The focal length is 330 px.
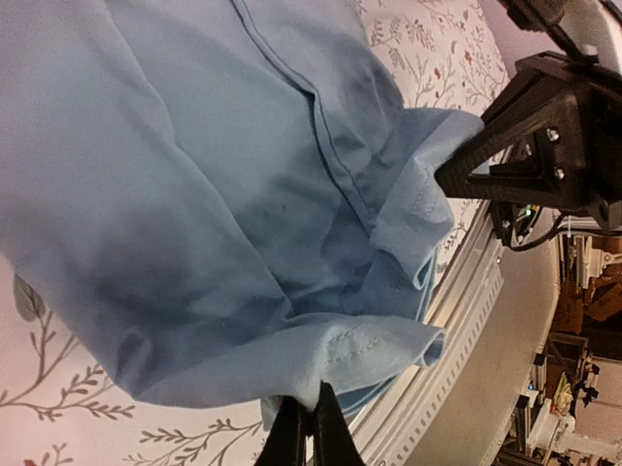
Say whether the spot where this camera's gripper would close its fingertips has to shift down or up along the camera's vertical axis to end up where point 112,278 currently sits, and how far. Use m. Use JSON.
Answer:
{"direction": "up", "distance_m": 0.030}

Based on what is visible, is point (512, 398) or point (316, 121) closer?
point (316, 121)

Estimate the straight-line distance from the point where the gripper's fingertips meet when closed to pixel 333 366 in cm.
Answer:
1.2

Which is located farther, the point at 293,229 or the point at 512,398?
the point at 512,398

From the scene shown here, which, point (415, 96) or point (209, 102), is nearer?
point (209, 102)

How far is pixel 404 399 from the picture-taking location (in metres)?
0.267

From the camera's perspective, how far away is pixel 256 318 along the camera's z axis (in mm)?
159

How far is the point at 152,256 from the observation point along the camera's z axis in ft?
0.443

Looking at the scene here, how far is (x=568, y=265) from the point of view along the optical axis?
2.491ft

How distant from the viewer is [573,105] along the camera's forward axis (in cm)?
10.2

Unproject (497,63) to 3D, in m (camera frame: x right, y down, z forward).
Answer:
(0.283, -0.247, 0.399)

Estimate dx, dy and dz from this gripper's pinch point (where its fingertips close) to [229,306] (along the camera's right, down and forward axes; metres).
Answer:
(-0.038, -0.014, 0.061)

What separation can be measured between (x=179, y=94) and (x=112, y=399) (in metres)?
0.154

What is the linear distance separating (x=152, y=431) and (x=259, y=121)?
0.580ft

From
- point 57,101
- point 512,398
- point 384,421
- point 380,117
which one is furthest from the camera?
point 512,398

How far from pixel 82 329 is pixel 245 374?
0.083m

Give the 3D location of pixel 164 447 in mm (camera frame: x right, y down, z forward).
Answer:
(-79, 120, 143)

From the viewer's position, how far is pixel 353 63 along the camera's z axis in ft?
0.650

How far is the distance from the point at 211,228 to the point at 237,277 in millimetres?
27

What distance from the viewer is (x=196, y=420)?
15.5 centimetres

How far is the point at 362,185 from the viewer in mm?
200

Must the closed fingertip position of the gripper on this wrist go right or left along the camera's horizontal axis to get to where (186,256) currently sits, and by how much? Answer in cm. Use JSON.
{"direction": "left", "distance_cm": 5.6}

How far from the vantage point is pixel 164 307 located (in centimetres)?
13.8

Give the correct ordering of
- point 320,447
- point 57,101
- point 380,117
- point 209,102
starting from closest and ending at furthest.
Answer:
point 320,447, point 57,101, point 209,102, point 380,117

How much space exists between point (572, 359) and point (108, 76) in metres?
3.595

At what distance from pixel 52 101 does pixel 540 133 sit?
0.222 meters

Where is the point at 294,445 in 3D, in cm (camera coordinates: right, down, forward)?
(-0.3, 4.7, 6.2)
